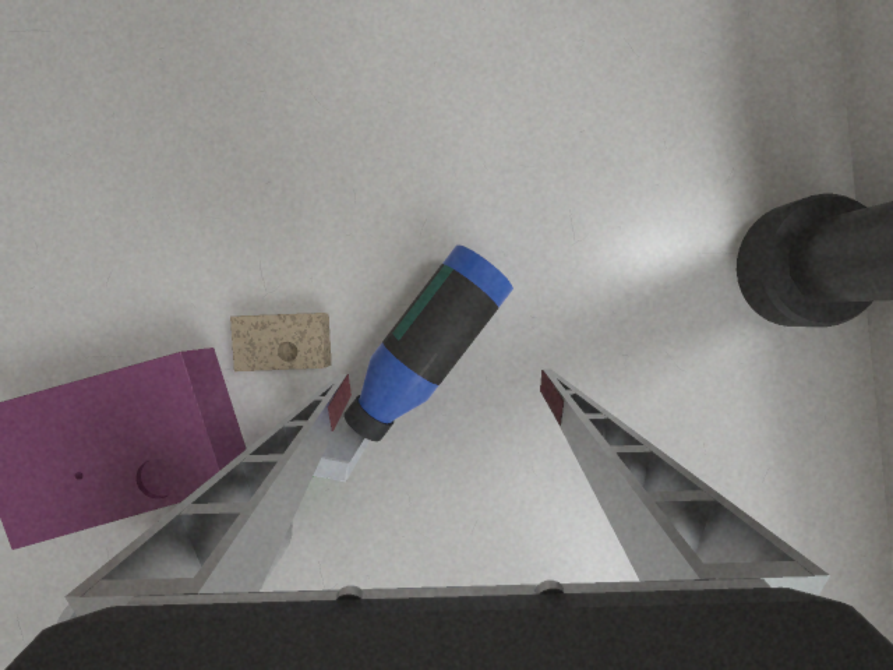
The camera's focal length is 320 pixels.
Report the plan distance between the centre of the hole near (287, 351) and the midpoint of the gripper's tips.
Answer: 10.6 centimeters
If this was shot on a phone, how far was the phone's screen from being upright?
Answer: 87 degrees
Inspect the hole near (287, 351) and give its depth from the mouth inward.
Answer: 0.7 centimeters
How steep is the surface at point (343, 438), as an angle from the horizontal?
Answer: 90 degrees
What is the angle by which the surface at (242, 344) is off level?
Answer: 0 degrees
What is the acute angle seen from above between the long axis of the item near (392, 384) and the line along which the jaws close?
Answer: 51 degrees
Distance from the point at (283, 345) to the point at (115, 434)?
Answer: 11.2 centimeters
